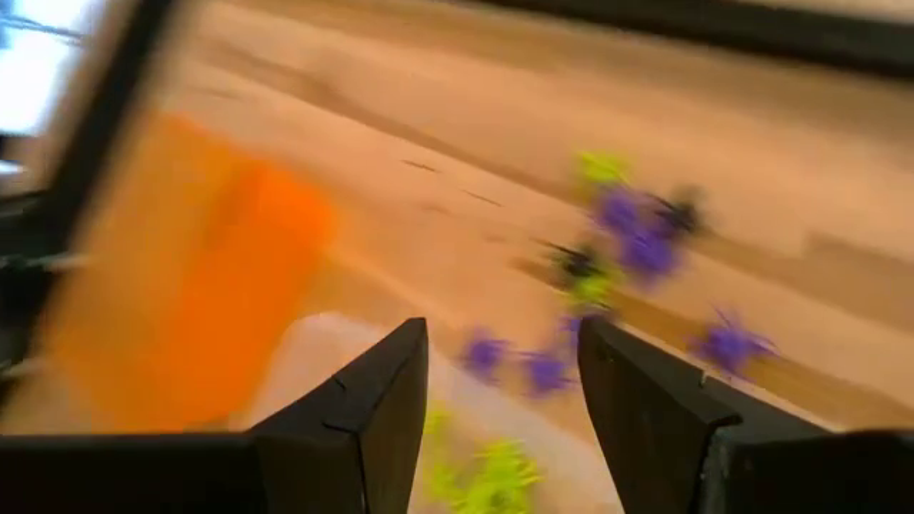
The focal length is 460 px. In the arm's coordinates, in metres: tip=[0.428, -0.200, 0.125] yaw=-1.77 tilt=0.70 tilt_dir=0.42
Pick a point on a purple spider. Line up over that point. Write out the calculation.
Purple spider: pixel (729, 344)
Where the gripper would land: (606, 343)
Error right in the image ≈ 0.052 m
Error up in the image ≈ -0.002 m
Image right, in the arm's axes = (cos(yaw), sin(yaw)) = (cos(-1.77), sin(-1.77)) = (-0.198, -0.980)
Image up, in the arm's axes = (-sin(yaw), cos(yaw)) = (0.980, -0.198)
Move = error right × image right + error up × image up = 0.052 × (-0.198, -0.980) + (-0.002) × (0.980, -0.198) = (-0.012, -0.051) m
New position = tip + move = (0.428, -0.200) + (-0.012, -0.051) = (0.416, -0.251) m
Distance to move = √((-0.012)² + (-0.051)²) = 0.052 m
Lined up already (within 0.02 m)? 0.052 ≥ 0.02, so no
